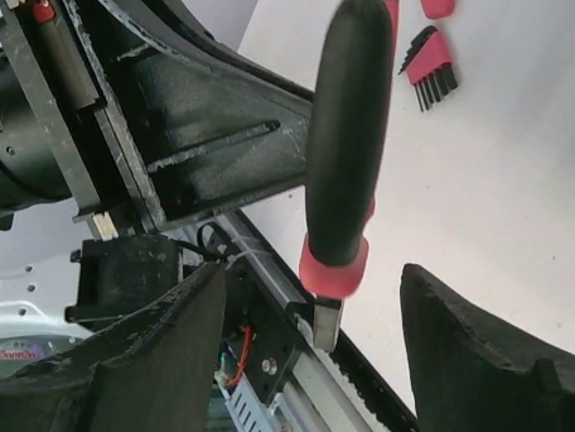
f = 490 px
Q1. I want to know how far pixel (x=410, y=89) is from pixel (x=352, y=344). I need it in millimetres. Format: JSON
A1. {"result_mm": 193}

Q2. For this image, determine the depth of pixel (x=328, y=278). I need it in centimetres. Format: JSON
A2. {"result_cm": 15.8}

